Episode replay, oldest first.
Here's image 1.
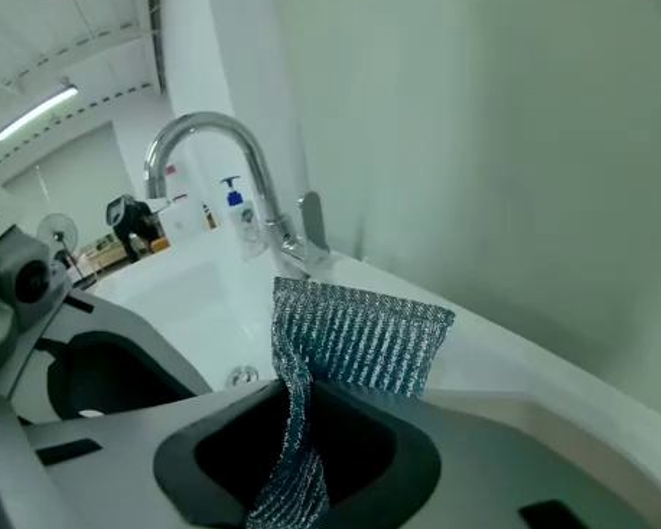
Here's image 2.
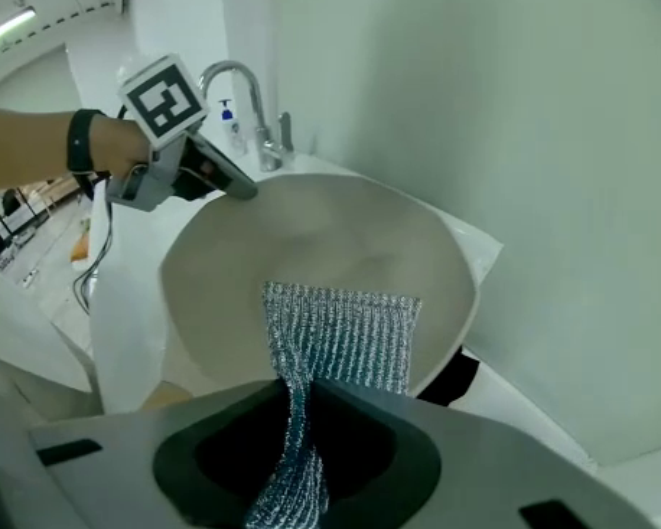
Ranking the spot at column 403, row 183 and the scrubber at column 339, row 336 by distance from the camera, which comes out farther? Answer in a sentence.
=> Between the spot at column 403, row 183 and the scrubber at column 339, row 336, the greater distance from the camera belongs to the spot at column 403, row 183.
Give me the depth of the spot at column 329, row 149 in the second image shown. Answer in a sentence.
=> From where the picture was taken, the spot at column 329, row 149 in the second image shown is about 57 centimeters away.
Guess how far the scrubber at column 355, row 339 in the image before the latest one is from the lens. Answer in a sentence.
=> The camera's distance to the scrubber at column 355, row 339 in the image before the latest one comes out to 11 centimeters.
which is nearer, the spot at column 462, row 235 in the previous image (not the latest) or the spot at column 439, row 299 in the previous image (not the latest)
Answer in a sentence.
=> Of the spot at column 462, row 235 in the previous image (not the latest) and the spot at column 439, row 299 in the previous image (not the latest), the shallower in depth is the spot at column 439, row 299 in the previous image (not the latest).
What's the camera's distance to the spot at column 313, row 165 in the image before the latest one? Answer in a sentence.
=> The spot at column 313, row 165 in the image before the latest one appears at a camera distance of 47 centimeters.
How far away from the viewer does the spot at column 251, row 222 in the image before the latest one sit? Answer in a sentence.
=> The range from the camera to the spot at column 251, row 222 in the image before the latest one is 42 centimeters.
